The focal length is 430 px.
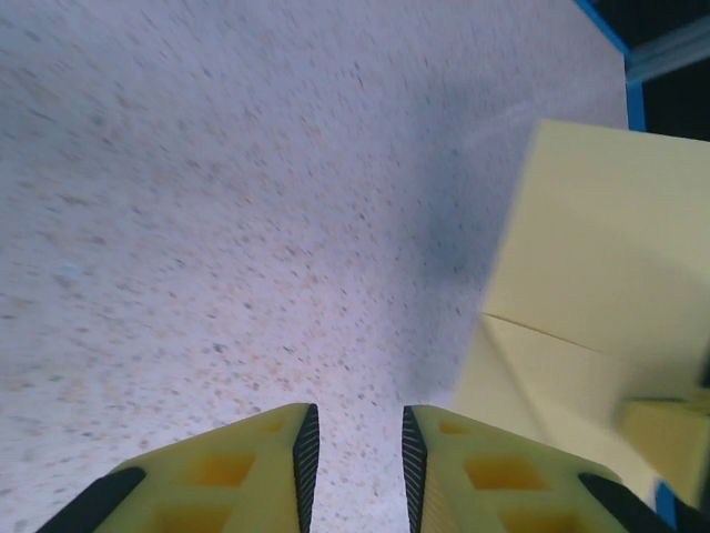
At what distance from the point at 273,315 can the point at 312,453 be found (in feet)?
0.502

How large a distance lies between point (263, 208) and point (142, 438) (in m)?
0.127

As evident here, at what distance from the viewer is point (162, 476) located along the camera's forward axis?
61 millimetres

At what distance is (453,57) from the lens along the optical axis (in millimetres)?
369

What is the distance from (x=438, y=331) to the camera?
318mm

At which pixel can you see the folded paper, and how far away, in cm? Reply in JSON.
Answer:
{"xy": [588, 301], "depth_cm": 20.1}

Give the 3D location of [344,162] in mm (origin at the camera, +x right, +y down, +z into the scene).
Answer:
(-7, -67, 280)

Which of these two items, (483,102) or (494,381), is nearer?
(494,381)

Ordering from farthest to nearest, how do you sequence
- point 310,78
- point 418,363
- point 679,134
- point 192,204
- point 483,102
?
point 679,134, point 483,102, point 418,363, point 310,78, point 192,204

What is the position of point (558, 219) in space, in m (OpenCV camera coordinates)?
(0.097, -0.022, 0.205)

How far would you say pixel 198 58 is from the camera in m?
0.225

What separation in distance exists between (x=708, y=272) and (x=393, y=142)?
0.199 metres

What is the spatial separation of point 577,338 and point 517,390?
0.127 feet

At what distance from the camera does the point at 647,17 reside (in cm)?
59.7

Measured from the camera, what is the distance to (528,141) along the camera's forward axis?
0.435 meters

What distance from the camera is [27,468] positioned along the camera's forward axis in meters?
0.164

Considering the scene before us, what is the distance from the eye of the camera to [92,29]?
195 millimetres
